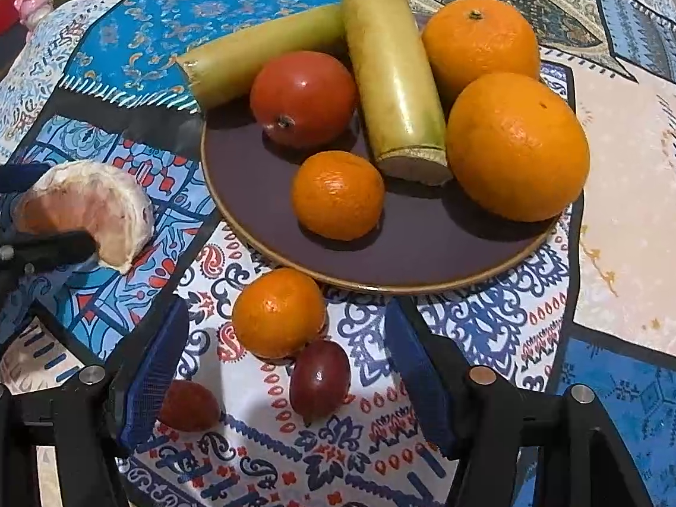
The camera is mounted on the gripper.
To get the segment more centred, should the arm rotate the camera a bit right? no
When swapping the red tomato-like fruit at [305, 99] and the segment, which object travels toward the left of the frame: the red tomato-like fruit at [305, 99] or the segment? the red tomato-like fruit
